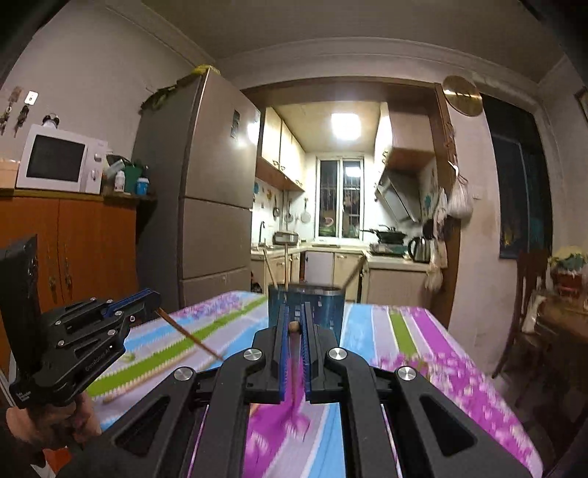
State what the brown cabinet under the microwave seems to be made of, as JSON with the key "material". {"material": "wood"}
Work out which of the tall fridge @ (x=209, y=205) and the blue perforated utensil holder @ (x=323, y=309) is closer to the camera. The blue perforated utensil holder
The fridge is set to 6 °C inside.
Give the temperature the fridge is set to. 6 °C
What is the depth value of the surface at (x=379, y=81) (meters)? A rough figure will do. 1.18 m
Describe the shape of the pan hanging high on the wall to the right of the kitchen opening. The hanging pan is round.
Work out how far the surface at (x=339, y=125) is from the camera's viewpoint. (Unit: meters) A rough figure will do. 2.49 m
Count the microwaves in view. One microwave
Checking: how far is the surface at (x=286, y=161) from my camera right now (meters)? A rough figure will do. 2.60 m
